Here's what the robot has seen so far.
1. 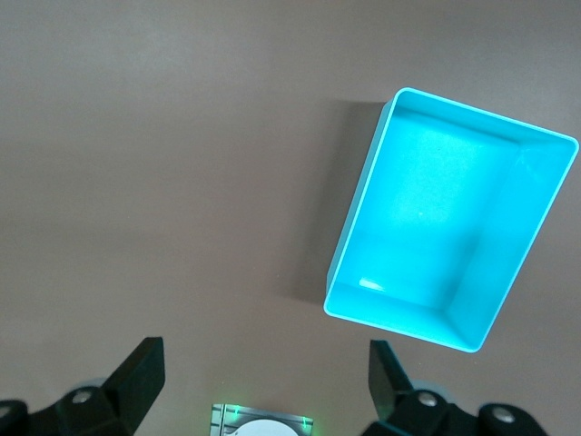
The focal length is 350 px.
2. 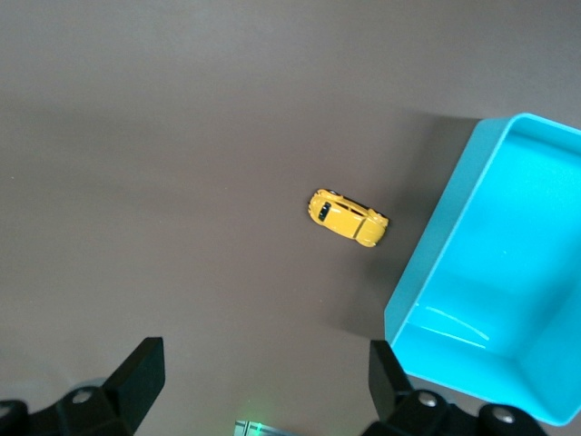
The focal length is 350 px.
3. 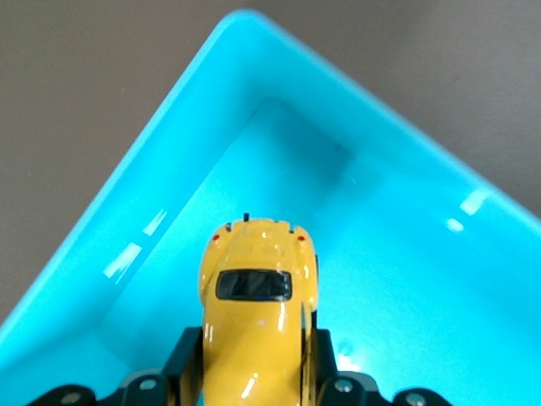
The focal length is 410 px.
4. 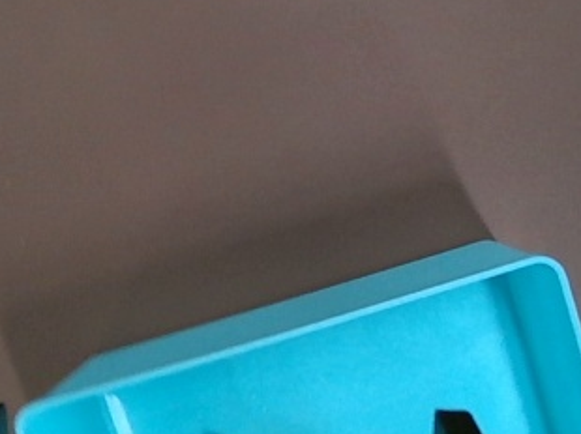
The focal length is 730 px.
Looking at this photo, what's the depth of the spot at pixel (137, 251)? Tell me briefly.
About 50.1 cm from the camera.
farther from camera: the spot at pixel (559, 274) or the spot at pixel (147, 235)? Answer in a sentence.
The spot at pixel (147, 235) lies farther out.
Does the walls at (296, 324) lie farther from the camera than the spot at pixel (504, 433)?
Nope
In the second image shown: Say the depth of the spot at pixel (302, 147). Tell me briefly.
45.8 cm or so.
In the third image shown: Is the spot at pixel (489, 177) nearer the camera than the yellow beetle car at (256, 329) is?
Nope
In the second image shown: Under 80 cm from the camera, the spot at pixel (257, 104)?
Yep
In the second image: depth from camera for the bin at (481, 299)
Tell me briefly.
Approximately 49.3 cm.
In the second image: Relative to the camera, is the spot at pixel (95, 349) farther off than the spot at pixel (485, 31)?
Yep
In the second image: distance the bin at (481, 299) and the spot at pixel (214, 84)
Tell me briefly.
Around 46.6 cm, point to point.
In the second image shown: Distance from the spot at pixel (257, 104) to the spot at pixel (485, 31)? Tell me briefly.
roughly 27.5 cm
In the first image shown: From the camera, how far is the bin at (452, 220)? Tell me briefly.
Estimated at 56.0 cm.
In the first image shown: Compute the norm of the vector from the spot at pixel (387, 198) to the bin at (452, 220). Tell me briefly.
approx 11.2 cm
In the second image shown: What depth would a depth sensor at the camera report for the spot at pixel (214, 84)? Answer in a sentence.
It's 44.4 cm away.
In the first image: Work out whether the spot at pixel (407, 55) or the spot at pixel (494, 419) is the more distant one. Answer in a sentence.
The more distant is the spot at pixel (407, 55).
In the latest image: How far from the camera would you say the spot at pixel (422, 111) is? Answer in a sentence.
The depth is 48.2 cm.
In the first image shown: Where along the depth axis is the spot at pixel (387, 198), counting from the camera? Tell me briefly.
Depth: 55.6 cm.
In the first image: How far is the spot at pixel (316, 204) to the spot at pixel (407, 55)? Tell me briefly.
approx 25.6 cm
